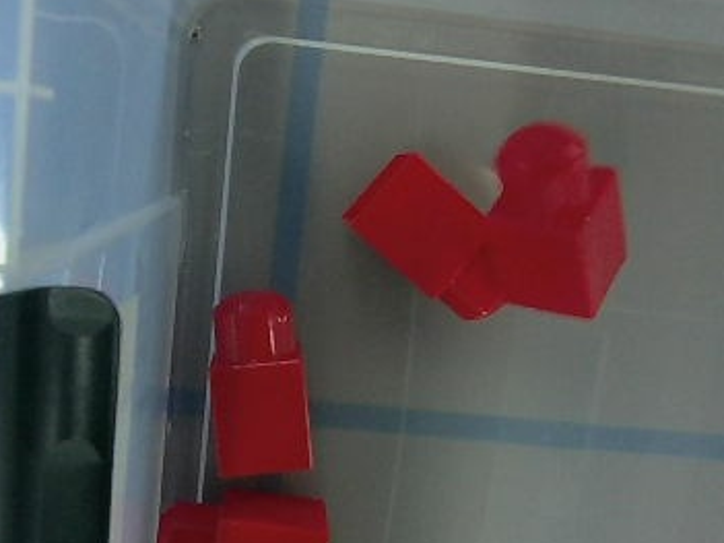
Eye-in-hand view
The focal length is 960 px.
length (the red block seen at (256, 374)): 0.06 m
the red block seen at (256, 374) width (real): 0.03 m
